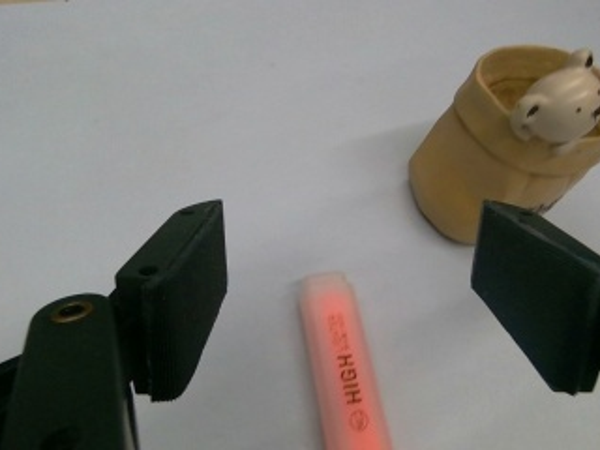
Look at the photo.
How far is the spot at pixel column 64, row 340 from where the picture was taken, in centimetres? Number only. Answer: 6.5
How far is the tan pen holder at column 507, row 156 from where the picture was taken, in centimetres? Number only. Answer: 16.8
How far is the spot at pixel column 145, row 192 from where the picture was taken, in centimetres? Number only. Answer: 22.0
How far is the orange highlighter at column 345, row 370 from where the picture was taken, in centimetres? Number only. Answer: 16.6
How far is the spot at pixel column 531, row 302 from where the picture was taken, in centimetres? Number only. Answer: 8.4
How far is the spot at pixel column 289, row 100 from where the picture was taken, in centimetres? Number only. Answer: 27.0
